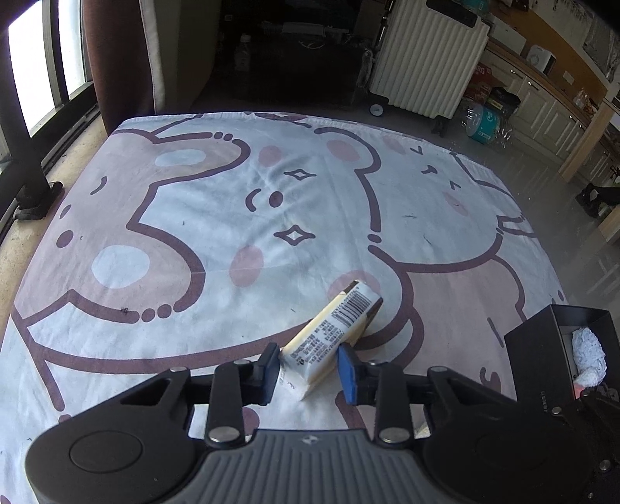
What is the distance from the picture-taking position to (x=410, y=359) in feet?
0.71

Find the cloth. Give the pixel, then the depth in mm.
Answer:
(194, 217), 258 mm

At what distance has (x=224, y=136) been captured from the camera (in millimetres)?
341

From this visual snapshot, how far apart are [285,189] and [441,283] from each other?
0.623 ft

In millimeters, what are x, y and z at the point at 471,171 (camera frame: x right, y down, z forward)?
(291, -199, 430)

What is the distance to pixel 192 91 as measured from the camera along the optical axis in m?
0.60

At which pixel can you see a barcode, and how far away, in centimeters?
(333, 330), 15.2 centimeters

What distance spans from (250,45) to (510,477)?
971 mm

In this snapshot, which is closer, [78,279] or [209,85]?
[78,279]

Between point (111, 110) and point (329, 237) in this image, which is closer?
point (329, 237)

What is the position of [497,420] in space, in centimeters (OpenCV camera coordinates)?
(4.9, 3.6, 5.7)

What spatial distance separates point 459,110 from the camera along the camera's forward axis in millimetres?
1009

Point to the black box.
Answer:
[558,349]

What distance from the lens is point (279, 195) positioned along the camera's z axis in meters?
0.29

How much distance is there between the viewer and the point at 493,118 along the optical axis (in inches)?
35.38

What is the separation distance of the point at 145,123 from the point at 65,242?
0.775 feet

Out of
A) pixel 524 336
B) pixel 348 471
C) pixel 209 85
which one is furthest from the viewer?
pixel 209 85

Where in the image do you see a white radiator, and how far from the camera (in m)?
(426, 54), 0.674 m

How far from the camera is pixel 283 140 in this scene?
35.3 cm

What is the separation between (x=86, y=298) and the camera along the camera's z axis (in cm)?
19.5

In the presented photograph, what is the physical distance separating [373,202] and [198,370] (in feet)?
0.83

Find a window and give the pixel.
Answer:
[39, 58]
